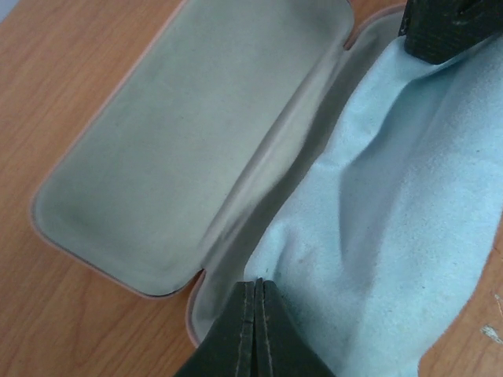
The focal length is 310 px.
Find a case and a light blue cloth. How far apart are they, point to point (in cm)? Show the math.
Case: pixel (167, 192), depth ≈ 13.3 cm
Light blue cloth: pixel (374, 251), depth ≈ 8.9 cm
Offset in the image plane ≈ 7.4 cm
Depth offset = 13.3 - 8.9 = 4.4 cm
Straight-line distance = sqrt(offset in the image plane^2 + depth offset^2) = sqrt(7.4^2 + 4.4^2) = 8.6 cm
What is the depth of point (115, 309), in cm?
14.1
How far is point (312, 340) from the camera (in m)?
0.086
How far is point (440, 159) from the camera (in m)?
0.091
